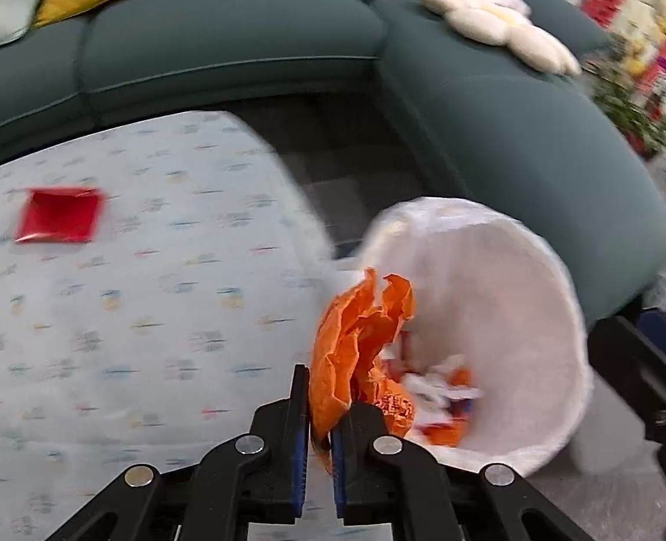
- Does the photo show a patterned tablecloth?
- Yes.
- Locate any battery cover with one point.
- I can't find the battery cover in this picture.
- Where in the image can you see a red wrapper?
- (60, 215)
